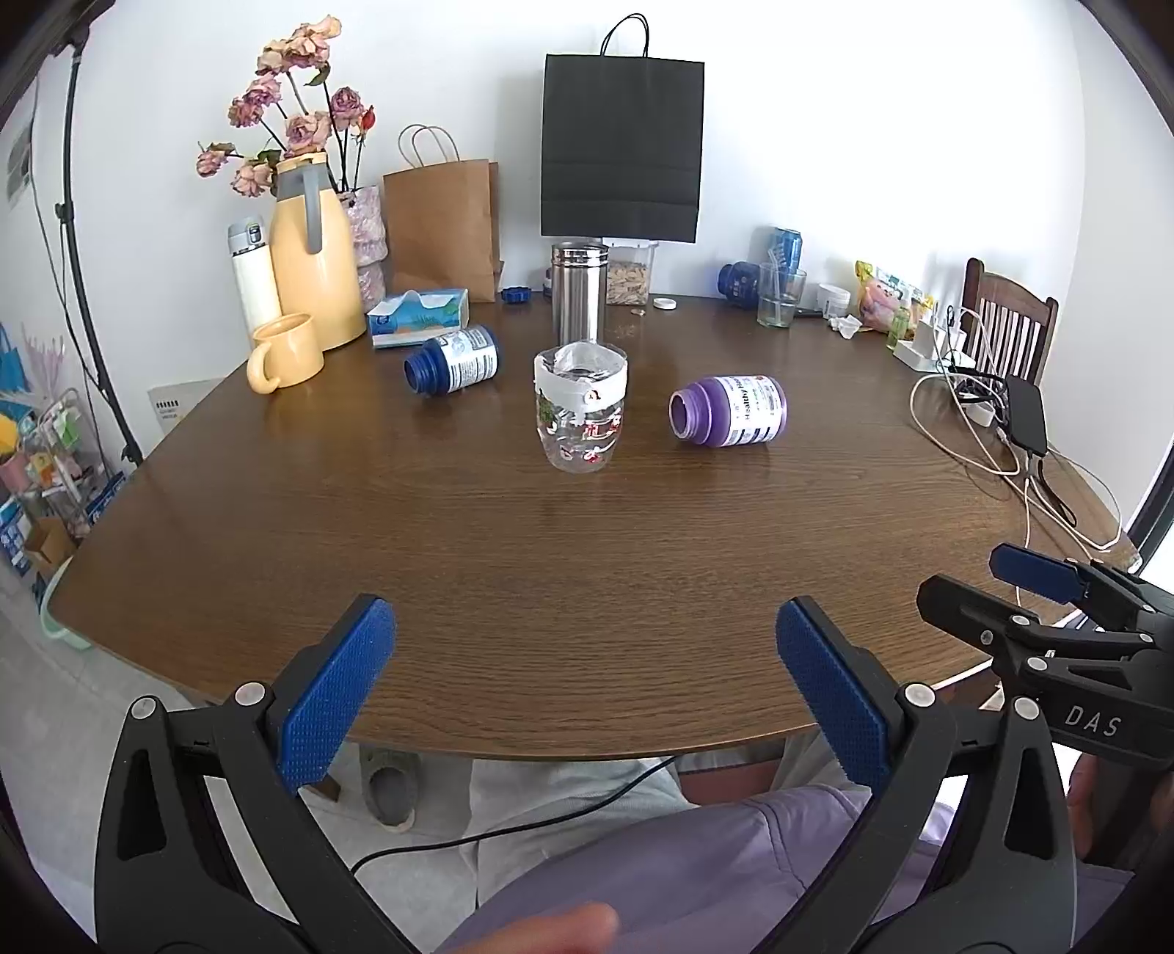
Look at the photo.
Input: is the purple bottle near <731, 412> narrow enough for a gripper opening of 15 cm?
[A] No
[B] Yes
Output: [B]
Input: Could you work out how the blue bottle near <452, 360> must move to reach the purple bottle near <731, 412>, in terms of the camera's left/right, up/down and forward/back?
[A] 25.8 cm right, 6.1 cm up, 7.0 cm back
[B] 25.8 cm left, 6.1 cm down, 7.0 cm back
[C] 25.8 cm right, 6.1 cm down, 7.0 cm back
[D] 25.8 cm left, 6.1 cm up, 7.0 cm back
Output: [C]
